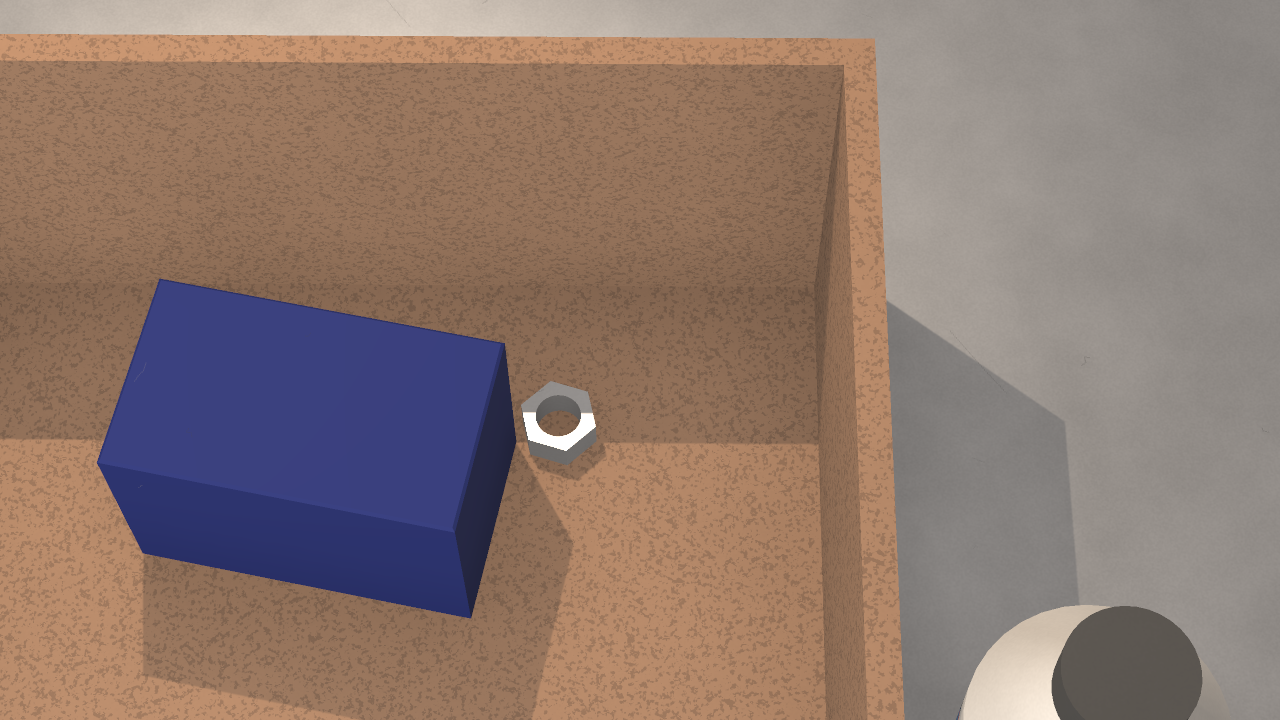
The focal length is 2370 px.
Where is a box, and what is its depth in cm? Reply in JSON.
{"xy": [312, 446], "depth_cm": 60.5}
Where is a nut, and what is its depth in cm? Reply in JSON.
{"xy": [559, 402], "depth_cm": 67.4}
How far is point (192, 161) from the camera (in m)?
0.636
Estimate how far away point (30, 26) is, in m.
0.742
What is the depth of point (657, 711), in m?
0.639
